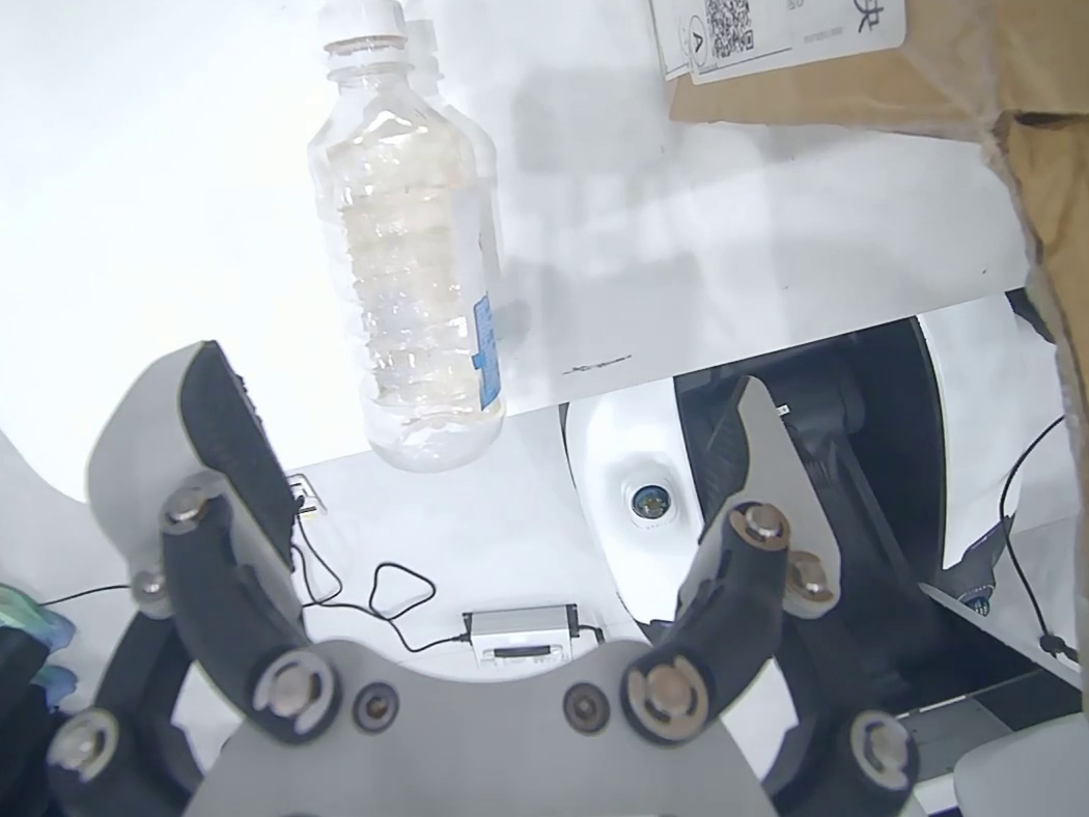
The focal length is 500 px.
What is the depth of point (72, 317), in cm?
25.6
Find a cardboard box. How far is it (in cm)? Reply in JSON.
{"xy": [987, 74], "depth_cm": 6.1}
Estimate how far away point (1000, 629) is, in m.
0.494
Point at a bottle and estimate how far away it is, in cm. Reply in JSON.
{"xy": [411, 386], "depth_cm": 21.0}
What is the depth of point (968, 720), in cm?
52.9
